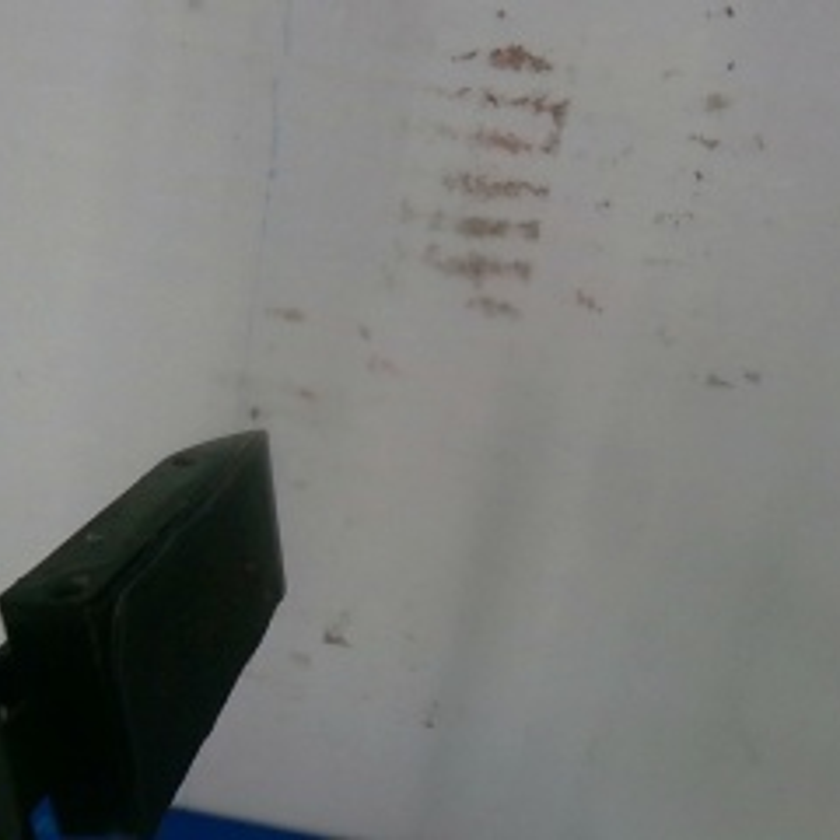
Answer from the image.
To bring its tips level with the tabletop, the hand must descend 11.0 centimetres.
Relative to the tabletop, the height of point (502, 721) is 0.0 centimetres.
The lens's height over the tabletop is 21.9 centimetres.
